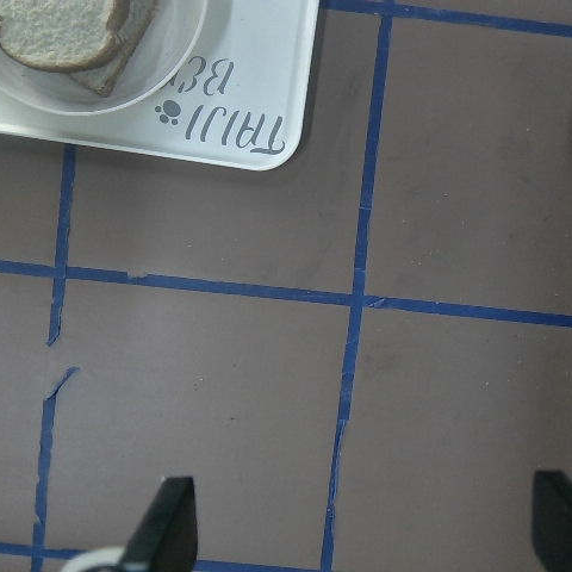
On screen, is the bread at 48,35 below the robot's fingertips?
no
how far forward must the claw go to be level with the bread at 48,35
around 0.274m
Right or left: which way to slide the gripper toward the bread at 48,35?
left
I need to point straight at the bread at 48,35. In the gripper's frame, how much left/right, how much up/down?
left 0.214m and up 0.215m
